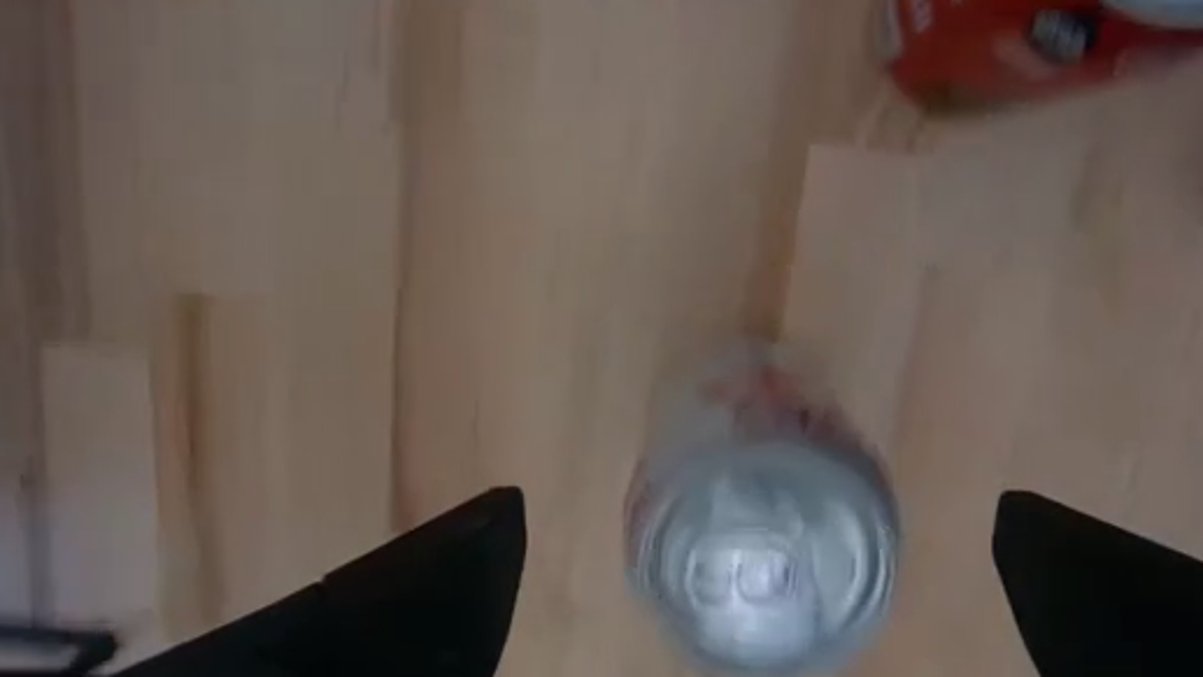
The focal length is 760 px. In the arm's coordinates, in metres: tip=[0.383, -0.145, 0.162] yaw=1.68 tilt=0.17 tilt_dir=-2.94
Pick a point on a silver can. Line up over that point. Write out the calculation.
Silver can: at (759, 552)
Going straight down, the gripper lands at: (752, 450)
Error right in the image ≈ 0.002 m
Error up in the image ≈ -0.021 m
Image right, in the arm's axes = (cos(yaw), sin(yaw)) = (cos(1.68), sin(1.68)) = (-0.109, 0.994)
Image up, in the arm's axes = (-sin(yaw), cos(yaw)) = (-0.994, -0.109)
Move = error right * image right + error up * image up = 0.002 * (-0.109, 0.994) + (-0.021) * (-0.994, -0.109) = (0.021, 0.004) m
New position = tip + move = (0.383, -0.145) + (0.021, 0.004) = (0.404, -0.141) m
Length of the move = sqrt(0.021^2 + 0.004^2) = 0.021 m
Lined up before the move (within 0.02 m)? 0.021 >= 0.02, so no
